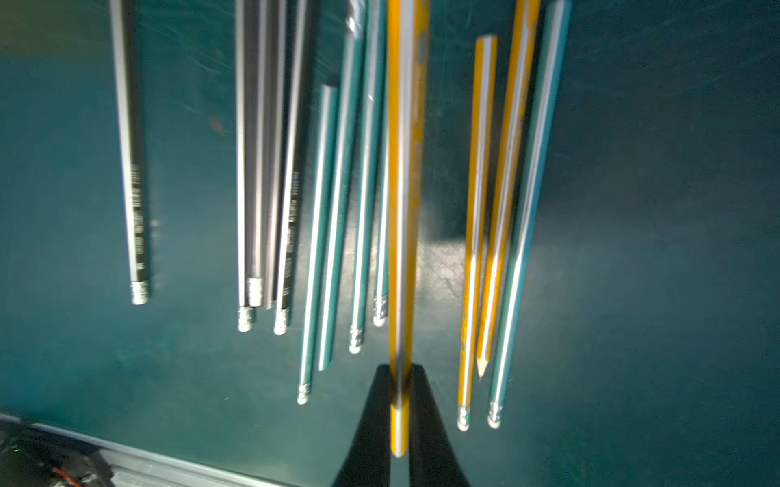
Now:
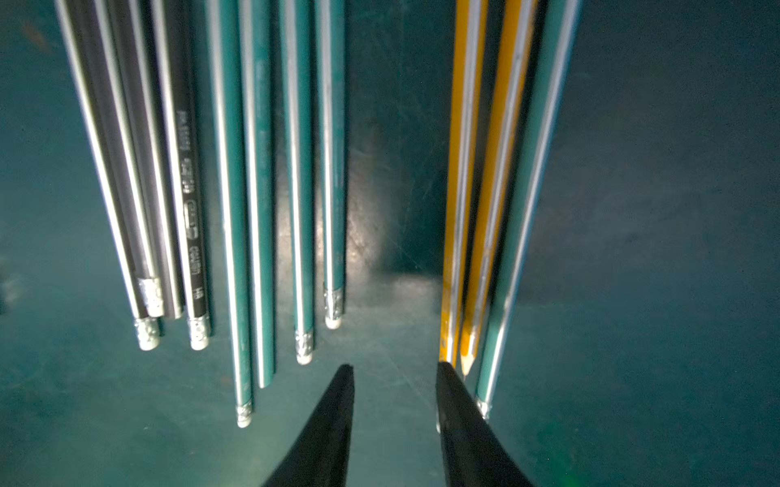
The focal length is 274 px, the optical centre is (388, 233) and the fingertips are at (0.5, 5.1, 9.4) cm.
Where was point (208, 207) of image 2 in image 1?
[300, 231]
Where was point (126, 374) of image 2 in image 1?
[222, 350]
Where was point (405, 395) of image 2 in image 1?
[432, 391]
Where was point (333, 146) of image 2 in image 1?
[388, 196]
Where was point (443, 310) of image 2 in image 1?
[463, 318]
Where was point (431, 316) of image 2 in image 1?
[454, 324]
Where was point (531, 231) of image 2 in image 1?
[530, 262]
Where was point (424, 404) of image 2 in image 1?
[447, 401]
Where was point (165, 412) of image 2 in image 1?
[243, 385]
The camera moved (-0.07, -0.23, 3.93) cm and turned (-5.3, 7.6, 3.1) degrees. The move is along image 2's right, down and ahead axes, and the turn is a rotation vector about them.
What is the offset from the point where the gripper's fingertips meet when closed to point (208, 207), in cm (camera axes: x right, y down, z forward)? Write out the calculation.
Same point in image 1: (300, 231)
Lens distortion: small
With the camera's turn undone = (300, 231) rotated by (5.3, -7.6, -3.1) degrees = (257, 211)
Parallax in x = 257 − 208 = 49 px
Pixels from centre = 257 − 388 = -131 px
Depth = (focal length × move right − pixels from centre × move ahead) ÷ parallax = (274 × (-0.07) − (-131) × 3.93) ÷ 49 = (-19.18 − (-514.83)) ÷ 49 = 495.65 ÷ 49 = 10.1 cm
Right of the camera = (x − centre x) × depth ÷ focal length = (208 − 388) × 10.1 ÷ 274 = -6.6 cm
Down from the camera = (y − centre y) × depth ÷ focal length = (207 − 233) × 10.1 ÷ 274 = -1.0 cm
From the fingertips = (right, down, depth) − fingertips = (-6.6, -1.0, 10.1) − (0.5, 5.1, 9.4) = (-7.1, -6.1, 0.7) cm
Between the fingers? no
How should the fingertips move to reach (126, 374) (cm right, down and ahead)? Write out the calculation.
Same point in image 1: (222, 350)
Lens distortion: small
With the camera's turn undone = (222, 350) rotated by (5.3, -7.6, -3.1) degrees = (182, 340)
Parallax in x = 182 − 126 = 56 px
Pixels from centre = 182 − 388 = -206 px
Depth = (focal length × move right − pixels from centre × move ahead) ÷ parallax = (274 × (-0.07) − (-206) × 3.93) ÷ 56 = (-19.18 − (-809.58)) ÷ 56 = 790.4 ÷ 56 = 14.1 cm
Right of the camera ≈ -13.6 cm
Down from the camera ≈ 6.8 cm
From the fingertips = (right, down, depth) − fingertips = (-13.6, 6.8, 14.1) − (0.5, 5.1, 9.4) = (-14.1, 1.7, 4.7) cm
Between the fingers? no
